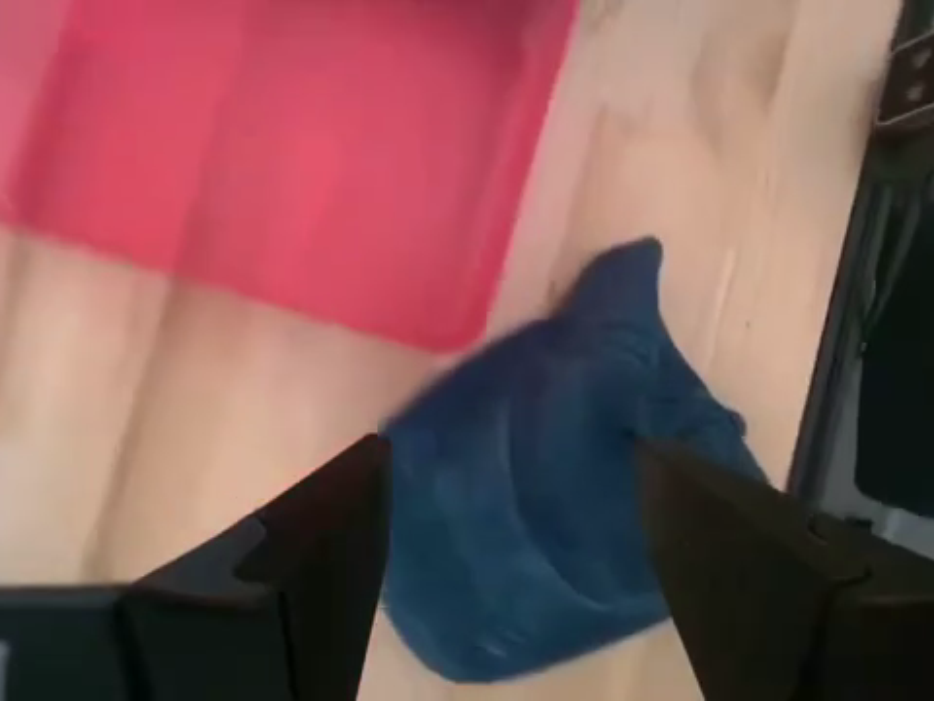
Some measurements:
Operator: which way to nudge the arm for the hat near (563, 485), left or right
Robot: Right.
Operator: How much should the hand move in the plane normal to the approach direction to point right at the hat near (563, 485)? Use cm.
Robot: 3.6 cm right and 9.7 cm down.
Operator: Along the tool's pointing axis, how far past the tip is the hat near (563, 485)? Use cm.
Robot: Approximately 15.3 cm.
